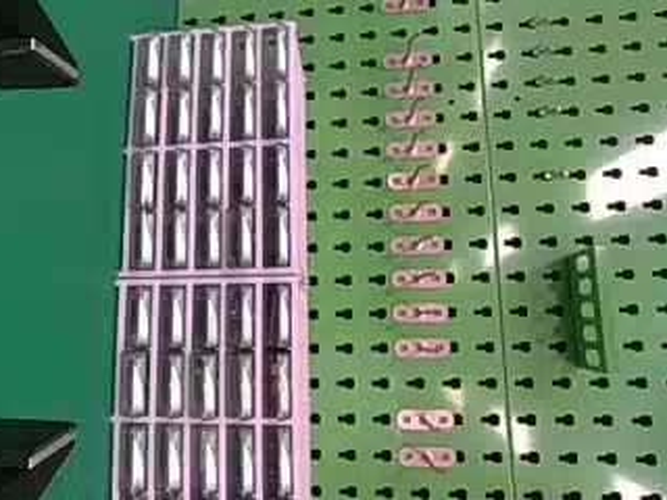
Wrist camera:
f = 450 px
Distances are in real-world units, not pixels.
The spot at pixel (276, 128) lies at a distance from the spot at pixel (588, 67) of about 50.4 centimeters.
In this image, the depth of the spot at pixel (255, 459) is roughly 49.2 centimeters.
The distance between the lens and the spot at pixel (459, 303) is 66.7 centimeters.
The distance from the camera to the spot at pixel (588, 67) is 71.8 centimeters.
The spot at pixel (228, 63) has a depth from the camera of 56.5 centimeters.
Comparing the spot at pixel (276, 128) with the spot at pixel (507, 401), the object at greater depth is the spot at pixel (507, 401).
The estimated depth of the spot at pixel (392, 142) from the camera is 70.7 centimeters.
